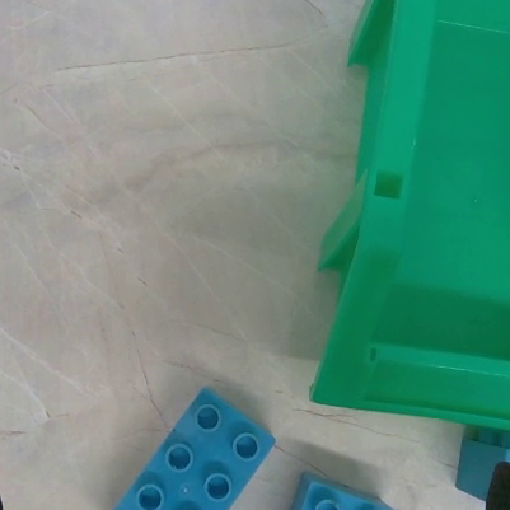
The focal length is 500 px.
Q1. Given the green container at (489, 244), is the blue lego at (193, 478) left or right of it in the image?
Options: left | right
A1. left

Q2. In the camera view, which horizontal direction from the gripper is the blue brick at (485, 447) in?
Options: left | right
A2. right

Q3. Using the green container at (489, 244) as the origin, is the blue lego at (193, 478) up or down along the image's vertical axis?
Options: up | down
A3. down

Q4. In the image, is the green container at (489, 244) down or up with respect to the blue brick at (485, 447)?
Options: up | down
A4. up

